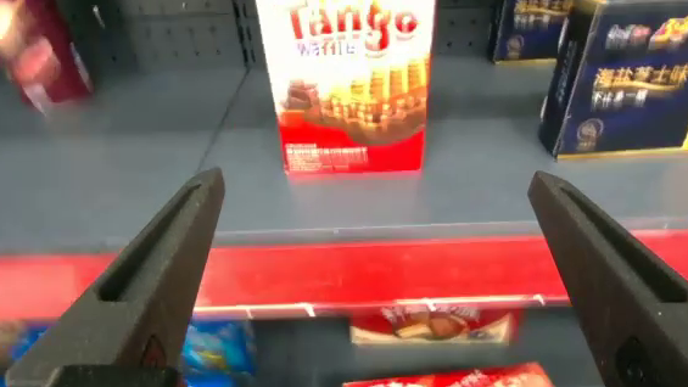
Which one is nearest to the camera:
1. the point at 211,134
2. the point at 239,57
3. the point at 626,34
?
the point at 626,34

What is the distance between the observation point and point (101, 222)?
0.274m

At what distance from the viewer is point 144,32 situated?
45.7cm

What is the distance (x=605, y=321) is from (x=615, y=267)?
1.3cm

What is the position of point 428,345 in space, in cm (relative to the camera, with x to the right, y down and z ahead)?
(12.7, 22.8, 59.5)

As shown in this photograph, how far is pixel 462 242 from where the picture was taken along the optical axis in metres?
0.247

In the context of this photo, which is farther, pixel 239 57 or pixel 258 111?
pixel 239 57

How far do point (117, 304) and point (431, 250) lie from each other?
0.655 ft

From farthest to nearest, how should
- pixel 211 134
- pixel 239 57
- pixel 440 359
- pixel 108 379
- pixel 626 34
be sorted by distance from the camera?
pixel 440 359 > pixel 239 57 > pixel 211 134 > pixel 626 34 > pixel 108 379

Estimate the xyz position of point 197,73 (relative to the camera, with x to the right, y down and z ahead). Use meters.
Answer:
(-0.172, -0.141, 0.471)

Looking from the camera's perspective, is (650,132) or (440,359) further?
(440,359)

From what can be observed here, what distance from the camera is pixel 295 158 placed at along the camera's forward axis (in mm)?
302

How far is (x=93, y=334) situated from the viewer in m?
0.069

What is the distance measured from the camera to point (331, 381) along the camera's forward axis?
1.840ft

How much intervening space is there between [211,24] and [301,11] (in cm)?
26.7

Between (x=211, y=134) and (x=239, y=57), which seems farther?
(x=239, y=57)

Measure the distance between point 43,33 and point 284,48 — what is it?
27.8 centimetres

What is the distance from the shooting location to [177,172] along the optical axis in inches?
12.49

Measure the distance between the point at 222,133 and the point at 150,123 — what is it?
0.253 feet

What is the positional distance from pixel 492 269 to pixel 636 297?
17.9cm

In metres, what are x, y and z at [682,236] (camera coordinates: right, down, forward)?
(0.212, 0.027, 0.243)

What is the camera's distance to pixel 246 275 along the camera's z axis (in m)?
0.255

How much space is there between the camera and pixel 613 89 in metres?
0.270
